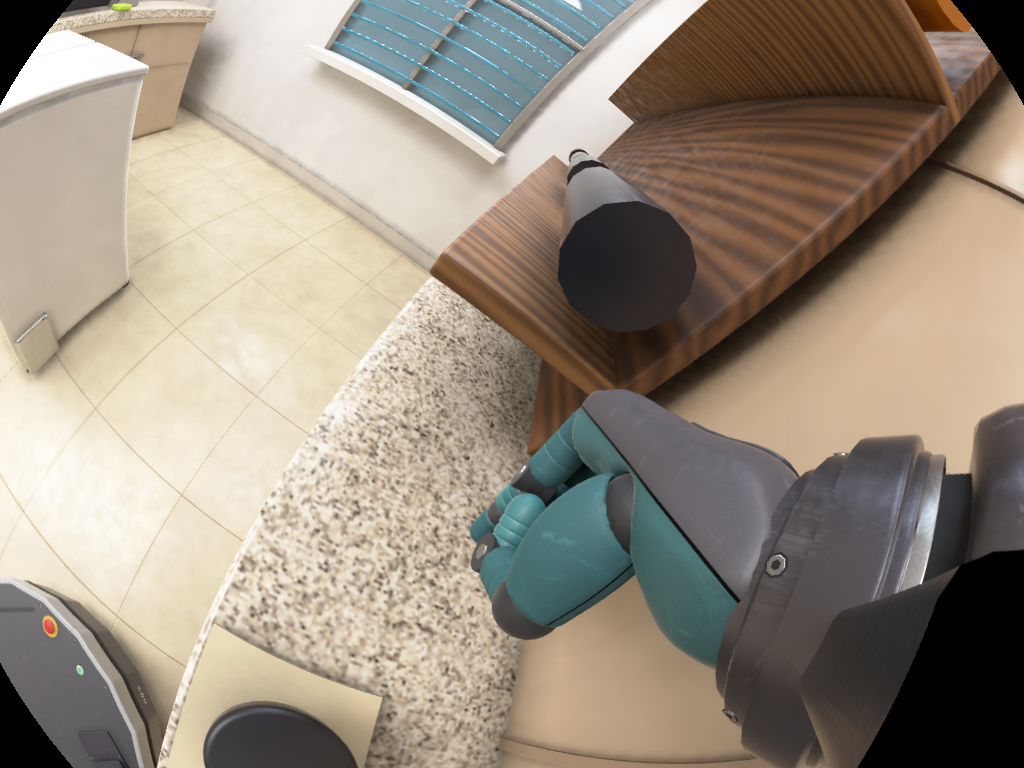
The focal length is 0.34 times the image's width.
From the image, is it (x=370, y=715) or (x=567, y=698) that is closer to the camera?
(x=370, y=715)

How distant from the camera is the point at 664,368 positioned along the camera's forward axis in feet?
0.778

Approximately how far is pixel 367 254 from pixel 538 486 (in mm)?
2053

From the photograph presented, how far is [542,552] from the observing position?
0.081m

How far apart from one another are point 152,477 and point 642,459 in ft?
4.103

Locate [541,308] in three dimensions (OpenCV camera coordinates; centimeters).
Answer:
(2.1, -5.5, 25.1)

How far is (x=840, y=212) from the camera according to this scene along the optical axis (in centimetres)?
13.5

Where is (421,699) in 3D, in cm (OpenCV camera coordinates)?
(-6.0, 20.8, 16.0)

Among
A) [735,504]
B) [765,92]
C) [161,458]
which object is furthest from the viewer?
[161,458]

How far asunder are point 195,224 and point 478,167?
1.544 meters

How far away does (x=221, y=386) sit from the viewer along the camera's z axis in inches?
36.67

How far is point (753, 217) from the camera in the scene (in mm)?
216

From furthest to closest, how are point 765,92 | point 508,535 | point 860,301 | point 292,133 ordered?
point 292,133 > point 765,92 > point 860,301 > point 508,535

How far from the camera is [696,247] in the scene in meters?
0.270

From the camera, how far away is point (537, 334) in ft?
0.778

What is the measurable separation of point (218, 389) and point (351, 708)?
4.035ft

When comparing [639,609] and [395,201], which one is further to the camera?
[395,201]

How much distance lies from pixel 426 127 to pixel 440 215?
0.548 m

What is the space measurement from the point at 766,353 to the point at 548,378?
22.5 centimetres

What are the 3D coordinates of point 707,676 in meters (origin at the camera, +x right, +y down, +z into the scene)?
(0.099, 0.148, 0.114)

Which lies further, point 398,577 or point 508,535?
point 398,577

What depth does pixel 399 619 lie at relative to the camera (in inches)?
7.51

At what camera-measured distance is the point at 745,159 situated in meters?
0.268
